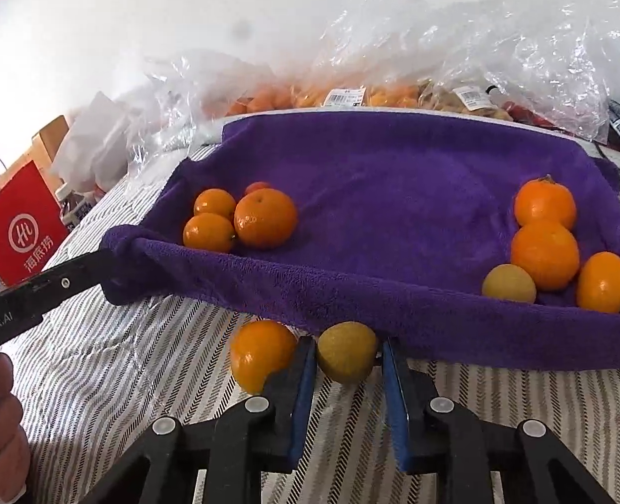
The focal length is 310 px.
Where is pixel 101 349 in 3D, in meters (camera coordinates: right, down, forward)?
(-0.150, 0.065, 0.173)

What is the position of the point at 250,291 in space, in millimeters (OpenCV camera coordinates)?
(-30, 20, 152)

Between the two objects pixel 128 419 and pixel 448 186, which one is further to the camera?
pixel 448 186

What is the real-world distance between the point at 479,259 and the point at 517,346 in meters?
0.066

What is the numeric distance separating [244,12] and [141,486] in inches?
21.82

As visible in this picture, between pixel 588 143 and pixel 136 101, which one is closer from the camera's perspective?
pixel 588 143

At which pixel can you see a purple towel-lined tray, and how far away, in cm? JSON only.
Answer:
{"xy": [392, 287], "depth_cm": 12.0}

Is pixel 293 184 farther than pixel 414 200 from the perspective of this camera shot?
Yes

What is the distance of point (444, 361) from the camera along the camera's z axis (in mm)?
127

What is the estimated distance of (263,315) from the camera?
165 mm

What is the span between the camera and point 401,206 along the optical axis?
20.5cm

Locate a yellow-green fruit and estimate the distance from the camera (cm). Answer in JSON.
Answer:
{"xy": [347, 350], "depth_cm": 10.6}

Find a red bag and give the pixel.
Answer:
(18,233)

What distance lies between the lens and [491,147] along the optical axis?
22.8cm

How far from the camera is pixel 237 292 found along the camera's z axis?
0.159m

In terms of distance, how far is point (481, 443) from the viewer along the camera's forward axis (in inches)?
2.10

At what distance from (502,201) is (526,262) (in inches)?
2.83

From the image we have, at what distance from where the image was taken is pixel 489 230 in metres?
0.170

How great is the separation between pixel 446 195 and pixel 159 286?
211 millimetres

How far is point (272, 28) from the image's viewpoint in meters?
0.386
